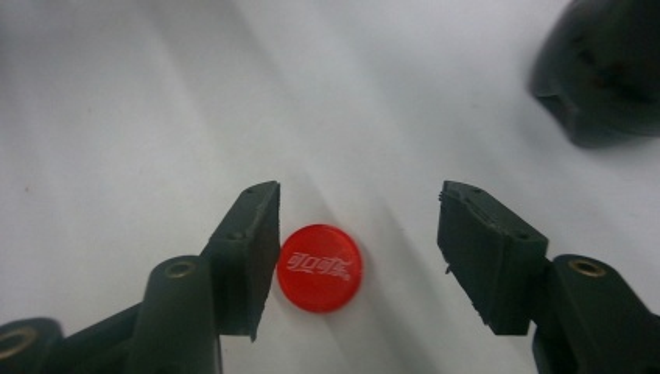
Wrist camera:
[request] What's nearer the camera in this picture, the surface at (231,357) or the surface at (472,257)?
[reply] The surface at (472,257).
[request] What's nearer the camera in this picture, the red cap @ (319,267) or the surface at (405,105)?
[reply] The red cap @ (319,267).
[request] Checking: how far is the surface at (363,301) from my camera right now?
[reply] 11.7 centimeters.
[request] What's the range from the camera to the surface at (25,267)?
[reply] 12.8 centimeters.
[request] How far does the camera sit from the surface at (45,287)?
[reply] 12.5 centimeters.
